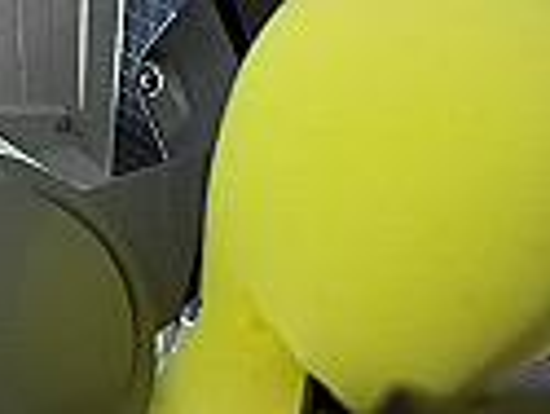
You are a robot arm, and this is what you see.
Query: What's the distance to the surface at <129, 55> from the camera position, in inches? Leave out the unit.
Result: 42.4
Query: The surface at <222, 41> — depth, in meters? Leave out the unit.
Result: 0.572
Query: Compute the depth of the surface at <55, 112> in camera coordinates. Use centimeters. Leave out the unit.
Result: 102.1
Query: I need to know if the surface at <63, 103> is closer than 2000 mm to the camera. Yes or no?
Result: Yes.
